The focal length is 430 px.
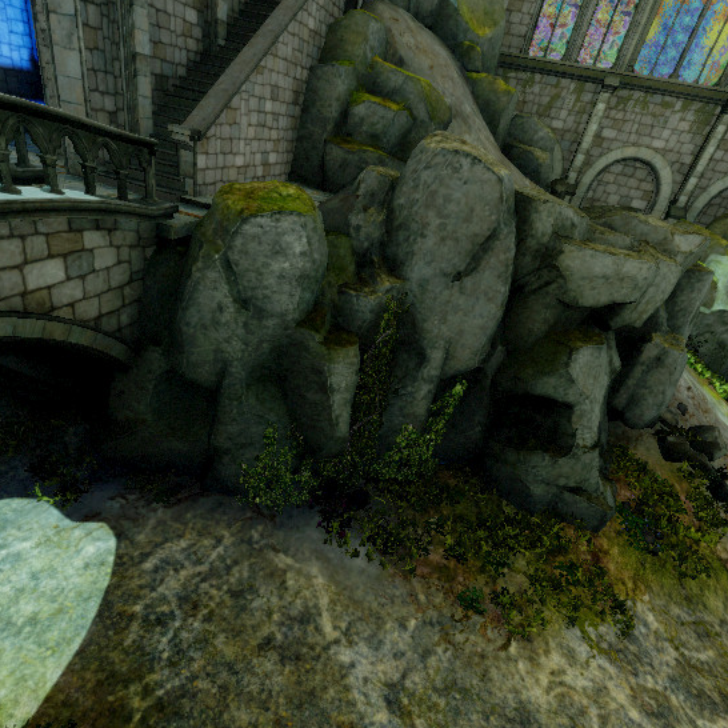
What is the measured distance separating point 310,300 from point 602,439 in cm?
955

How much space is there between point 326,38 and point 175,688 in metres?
17.1

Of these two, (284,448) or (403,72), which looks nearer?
(284,448)

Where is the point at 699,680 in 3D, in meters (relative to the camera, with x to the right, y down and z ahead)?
(6.96, 6.58, 9.27)

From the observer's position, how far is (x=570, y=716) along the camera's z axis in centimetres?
785

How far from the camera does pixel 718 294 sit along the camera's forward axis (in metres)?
17.5

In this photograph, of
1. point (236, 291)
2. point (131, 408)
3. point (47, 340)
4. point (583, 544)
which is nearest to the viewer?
point (47, 340)

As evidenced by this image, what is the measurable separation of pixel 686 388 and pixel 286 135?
16.0m

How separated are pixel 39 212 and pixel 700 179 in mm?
24691

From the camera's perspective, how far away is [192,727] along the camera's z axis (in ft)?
20.8

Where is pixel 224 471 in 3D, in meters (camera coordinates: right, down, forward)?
(-3.24, 2.48, 9.80)

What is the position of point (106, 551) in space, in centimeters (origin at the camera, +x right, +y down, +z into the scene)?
(-524, 379, 851)

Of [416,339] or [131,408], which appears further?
[416,339]

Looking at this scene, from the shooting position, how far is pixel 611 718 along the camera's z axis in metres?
7.97

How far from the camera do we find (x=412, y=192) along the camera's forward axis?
364 inches

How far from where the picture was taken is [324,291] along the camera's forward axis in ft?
30.7

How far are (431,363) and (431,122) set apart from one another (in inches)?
337

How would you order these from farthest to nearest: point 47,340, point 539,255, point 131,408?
point 539,255 > point 131,408 > point 47,340

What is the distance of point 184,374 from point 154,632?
4.63 m

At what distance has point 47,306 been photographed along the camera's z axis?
638 centimetres

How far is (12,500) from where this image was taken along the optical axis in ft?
29.9

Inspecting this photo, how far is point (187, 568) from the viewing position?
8575 mm

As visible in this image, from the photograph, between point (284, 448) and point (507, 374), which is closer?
point (284, 448)
